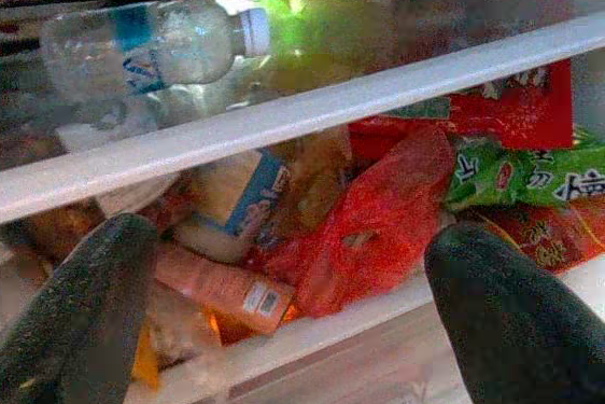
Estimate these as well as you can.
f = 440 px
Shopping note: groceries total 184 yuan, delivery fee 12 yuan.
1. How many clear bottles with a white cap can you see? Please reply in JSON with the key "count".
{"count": 1}
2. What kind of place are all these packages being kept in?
They are piled on shelves with white edges, in what looks like the inside of a refrigerator.
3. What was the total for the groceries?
184 yuan
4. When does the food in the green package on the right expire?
I can't tell from the photo when it expires.
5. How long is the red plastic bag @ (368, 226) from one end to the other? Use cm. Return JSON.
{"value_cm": 17.3}
